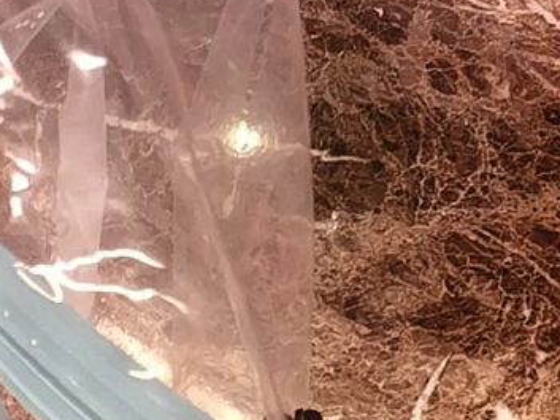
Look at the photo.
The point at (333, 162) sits 252mm from the camera.
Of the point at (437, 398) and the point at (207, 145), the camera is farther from the point at (207, 145).
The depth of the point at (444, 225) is 234mm.
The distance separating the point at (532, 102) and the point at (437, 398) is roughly 141mm.
